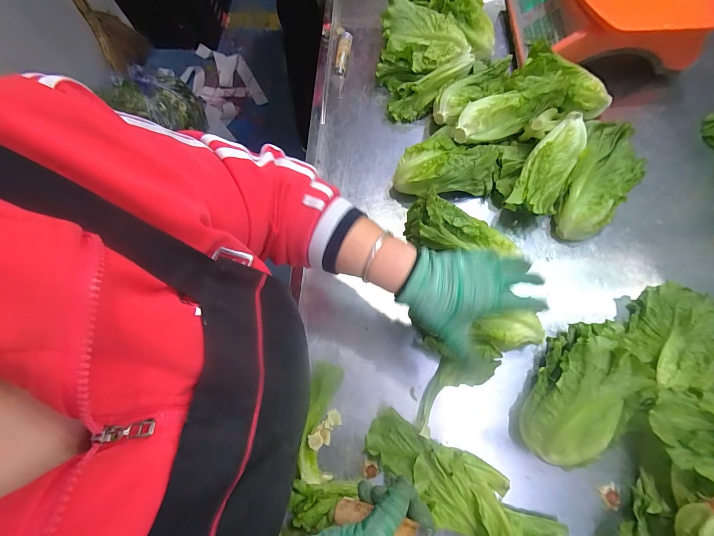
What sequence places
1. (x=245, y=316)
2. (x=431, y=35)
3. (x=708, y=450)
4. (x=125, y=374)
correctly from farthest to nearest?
1. (x=431, y=35)
2. (x=708, y=450)
3. (x=245, y=316)
4. (x=125, y=374)

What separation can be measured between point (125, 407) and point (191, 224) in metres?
0.110

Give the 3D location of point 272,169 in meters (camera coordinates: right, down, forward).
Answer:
(-0.081, -0.094, 0.314)

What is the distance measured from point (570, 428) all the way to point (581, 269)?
246mm

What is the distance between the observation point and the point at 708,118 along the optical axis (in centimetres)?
58.1

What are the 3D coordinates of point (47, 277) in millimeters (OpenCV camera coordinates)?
(-135, 4, 143)

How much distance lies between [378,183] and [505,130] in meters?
0.218

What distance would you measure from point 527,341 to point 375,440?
0.237 m

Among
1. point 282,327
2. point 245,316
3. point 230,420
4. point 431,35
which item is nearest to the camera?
point 230,420

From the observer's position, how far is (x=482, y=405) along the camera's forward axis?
73.4 centimetres

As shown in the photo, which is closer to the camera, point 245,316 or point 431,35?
point 245,316

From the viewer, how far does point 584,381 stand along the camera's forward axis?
1.276ft

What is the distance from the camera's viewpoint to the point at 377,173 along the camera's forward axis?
0.580m

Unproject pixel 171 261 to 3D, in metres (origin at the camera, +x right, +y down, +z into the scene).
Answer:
(-0.118, -0.004, 0.208)

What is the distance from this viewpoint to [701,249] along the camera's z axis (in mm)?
516

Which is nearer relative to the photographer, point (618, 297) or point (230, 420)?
point (230, 420)

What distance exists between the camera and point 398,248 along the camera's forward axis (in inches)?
13.51

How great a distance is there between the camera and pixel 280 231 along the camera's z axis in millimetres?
333

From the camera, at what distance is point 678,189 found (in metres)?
0.554

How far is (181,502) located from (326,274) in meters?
0.338

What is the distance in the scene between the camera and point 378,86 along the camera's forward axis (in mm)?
654

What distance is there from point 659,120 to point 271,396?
783mm

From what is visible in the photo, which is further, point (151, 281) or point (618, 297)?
point (618, 297)
